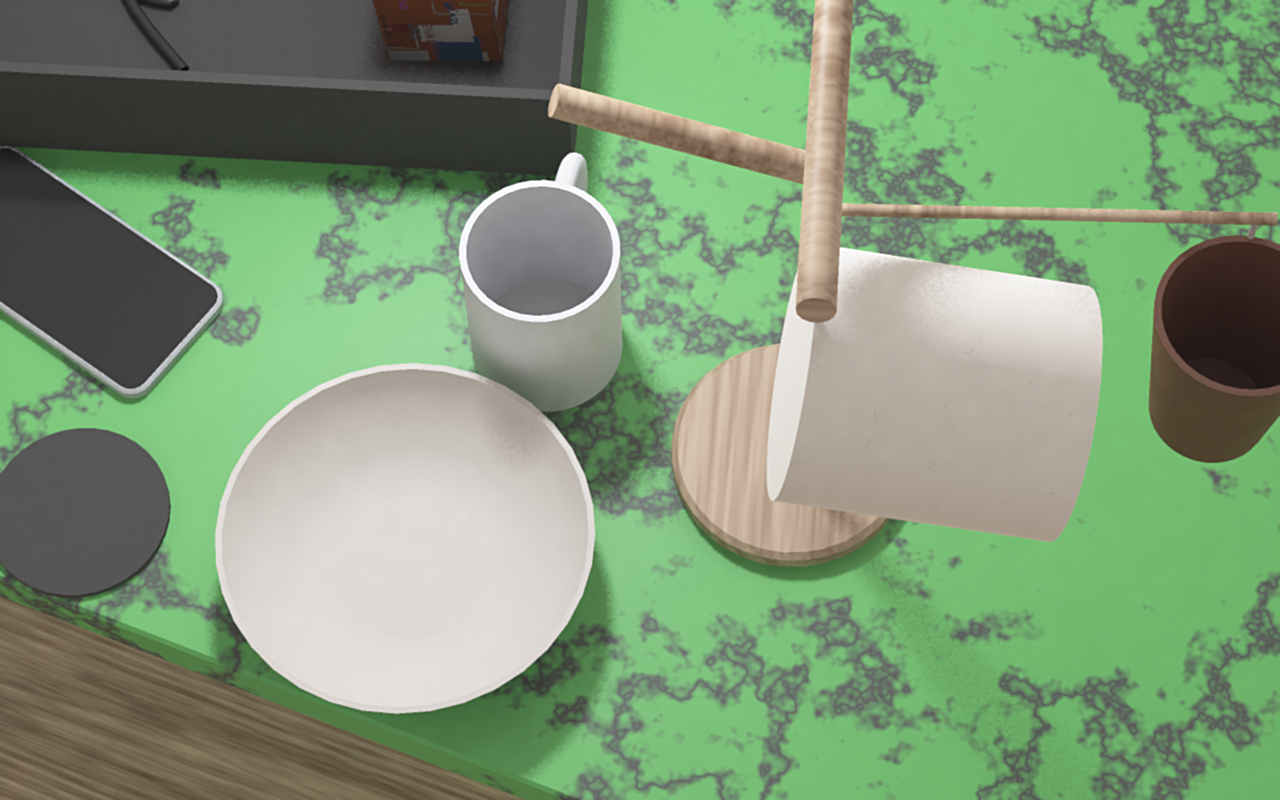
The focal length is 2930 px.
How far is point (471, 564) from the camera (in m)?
1.43
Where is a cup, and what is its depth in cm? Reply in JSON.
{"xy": [1219, 342], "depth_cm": 127.7}
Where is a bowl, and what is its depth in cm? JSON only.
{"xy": [405, 538], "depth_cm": 143.2}
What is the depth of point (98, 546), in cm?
143.1
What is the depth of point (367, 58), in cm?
155.3
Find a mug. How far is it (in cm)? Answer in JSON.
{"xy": [544, 274], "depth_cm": 148.9}
